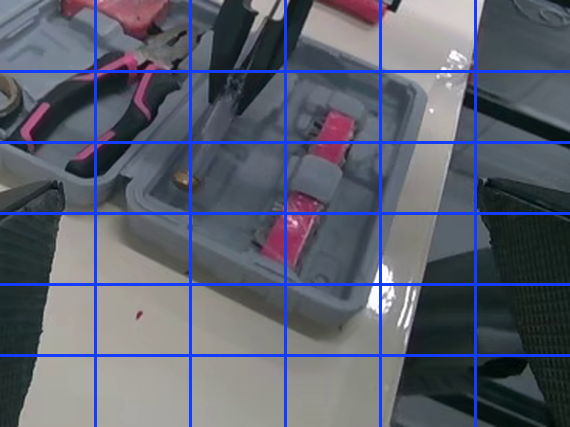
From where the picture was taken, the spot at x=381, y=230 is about 297 mm away.
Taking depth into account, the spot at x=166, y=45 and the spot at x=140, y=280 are 159 mm apart.
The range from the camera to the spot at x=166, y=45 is 357 mm.
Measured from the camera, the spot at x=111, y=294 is 256 mm away.
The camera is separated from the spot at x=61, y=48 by 339 mm.
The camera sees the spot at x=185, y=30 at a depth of 374 mm.
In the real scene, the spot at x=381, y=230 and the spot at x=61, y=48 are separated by 207 mm, point to point.
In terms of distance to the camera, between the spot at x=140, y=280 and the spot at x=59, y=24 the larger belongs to the spot at x=59, y=24.
